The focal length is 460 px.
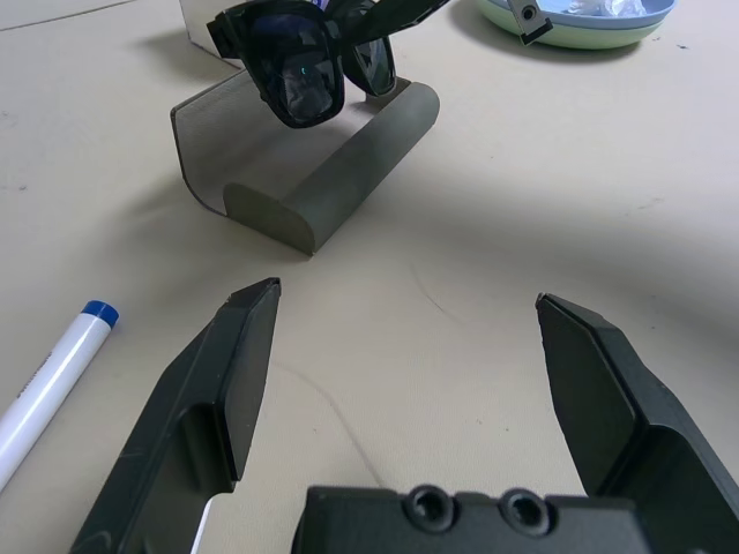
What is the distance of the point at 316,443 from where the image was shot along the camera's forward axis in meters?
0.174

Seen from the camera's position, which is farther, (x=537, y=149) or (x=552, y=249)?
(x=537, y=149)

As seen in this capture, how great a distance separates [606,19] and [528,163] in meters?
0.203

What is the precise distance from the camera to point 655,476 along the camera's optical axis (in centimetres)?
7.9

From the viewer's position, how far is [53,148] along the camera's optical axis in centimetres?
28.5

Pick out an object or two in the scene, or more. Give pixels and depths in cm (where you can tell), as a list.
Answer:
- open grey glasses case (306, 162)
- black sunglasses (306, 59): 20.3 cm

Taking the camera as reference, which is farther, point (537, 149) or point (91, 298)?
point (537, 149)

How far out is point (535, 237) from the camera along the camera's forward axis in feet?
0.852

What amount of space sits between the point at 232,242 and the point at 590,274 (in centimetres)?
19.2

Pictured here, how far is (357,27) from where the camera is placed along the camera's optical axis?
223 mm

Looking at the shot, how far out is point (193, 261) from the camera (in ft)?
0.758

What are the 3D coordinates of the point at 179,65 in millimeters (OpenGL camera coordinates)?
(-153, 174, -366)

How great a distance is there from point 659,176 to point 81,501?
366mm

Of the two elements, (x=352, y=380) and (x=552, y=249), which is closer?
(x=352, y=380)

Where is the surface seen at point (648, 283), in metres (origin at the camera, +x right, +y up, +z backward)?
(0.150, -0.002, -0.241)

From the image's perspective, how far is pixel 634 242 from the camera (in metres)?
0.261

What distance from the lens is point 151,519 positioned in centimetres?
6.4

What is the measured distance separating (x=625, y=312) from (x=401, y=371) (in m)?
0.121
